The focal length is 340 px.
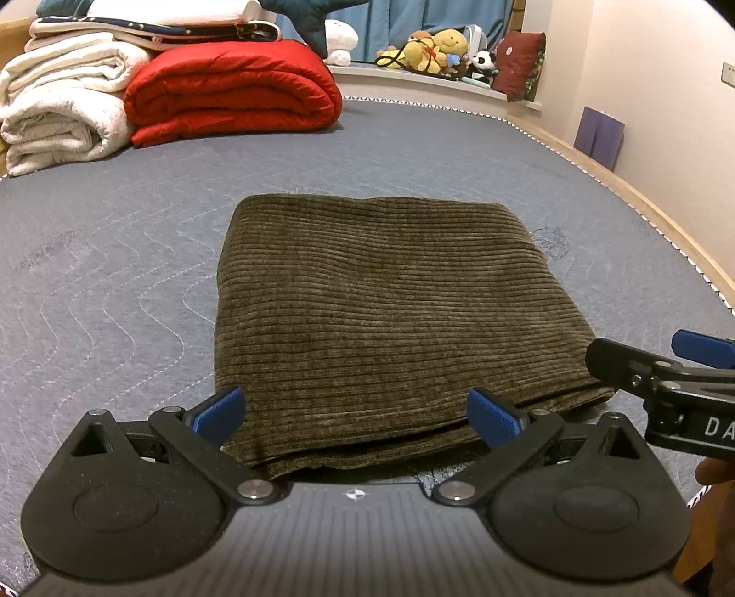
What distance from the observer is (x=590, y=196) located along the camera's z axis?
71.9 centimetres

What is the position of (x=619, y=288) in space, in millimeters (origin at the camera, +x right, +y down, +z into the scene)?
(414, -25, 417)

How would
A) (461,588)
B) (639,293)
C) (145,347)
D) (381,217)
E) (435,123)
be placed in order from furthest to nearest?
(435,123), (639,293), (381,217), (145,347), (461,588)

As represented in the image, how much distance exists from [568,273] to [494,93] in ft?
4.125

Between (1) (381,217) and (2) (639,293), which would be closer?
(1) (381,217)

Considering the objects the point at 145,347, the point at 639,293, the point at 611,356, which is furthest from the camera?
the point at 639,293

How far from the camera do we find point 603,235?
552 mm

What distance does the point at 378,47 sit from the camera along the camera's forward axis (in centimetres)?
153.7

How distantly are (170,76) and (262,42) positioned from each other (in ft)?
0.875

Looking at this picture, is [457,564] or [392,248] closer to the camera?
[457,564]

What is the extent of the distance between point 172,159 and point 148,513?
807 millimetres

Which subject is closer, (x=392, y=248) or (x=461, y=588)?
(x=461, y=588)

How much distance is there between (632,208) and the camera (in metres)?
0.726

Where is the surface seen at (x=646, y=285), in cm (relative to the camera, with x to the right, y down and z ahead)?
(50.8, -3.3, 43.6)

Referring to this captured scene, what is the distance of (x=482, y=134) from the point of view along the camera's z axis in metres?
1.013

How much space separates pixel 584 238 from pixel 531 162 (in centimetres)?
44.1

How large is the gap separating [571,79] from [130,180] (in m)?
1.815

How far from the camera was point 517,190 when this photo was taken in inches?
25.54

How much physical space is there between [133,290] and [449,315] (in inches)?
13.13

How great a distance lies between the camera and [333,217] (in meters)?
0.314

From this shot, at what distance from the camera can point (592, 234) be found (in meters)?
0.547

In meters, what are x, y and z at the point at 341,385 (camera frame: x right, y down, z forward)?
(-0.009, 0.050, 0.204)

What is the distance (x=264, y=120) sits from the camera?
770 millimetres
